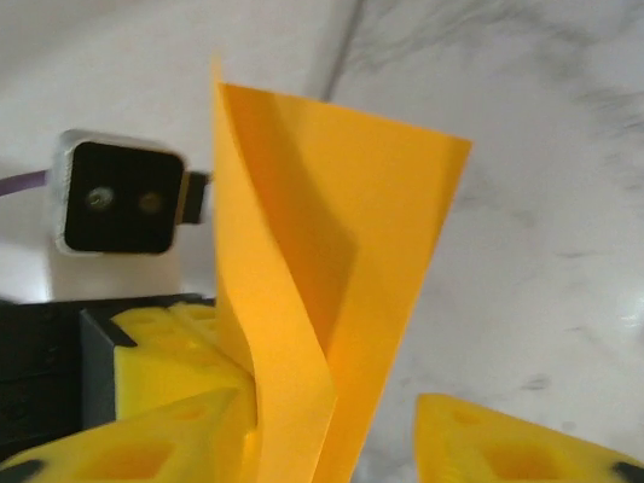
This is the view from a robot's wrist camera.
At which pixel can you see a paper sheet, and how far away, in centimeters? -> (340, 230), 10.7cm
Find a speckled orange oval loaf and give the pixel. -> I don't see a speckled orange oval loaf.
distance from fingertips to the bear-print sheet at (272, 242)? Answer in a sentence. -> This image doesn't seem to have a bear-print sheet in it.
